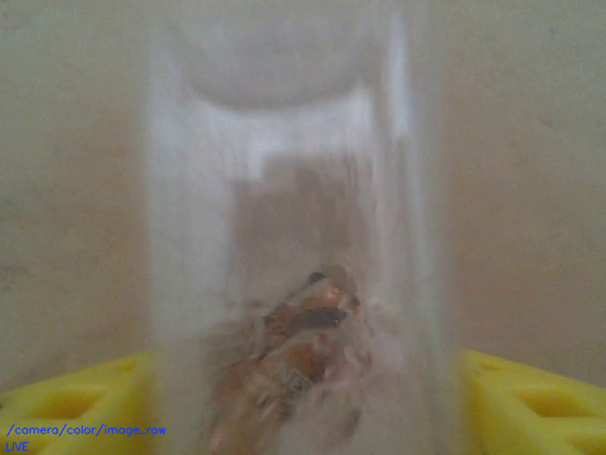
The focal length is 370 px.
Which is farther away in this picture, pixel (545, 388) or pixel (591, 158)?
pixel (591, 158)
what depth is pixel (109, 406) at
0.064m
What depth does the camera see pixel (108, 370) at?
0.077m
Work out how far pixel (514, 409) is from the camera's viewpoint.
0.062m
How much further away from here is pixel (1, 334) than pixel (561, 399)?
0.048m
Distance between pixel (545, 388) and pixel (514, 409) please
0.013m
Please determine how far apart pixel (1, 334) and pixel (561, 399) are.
0.153m
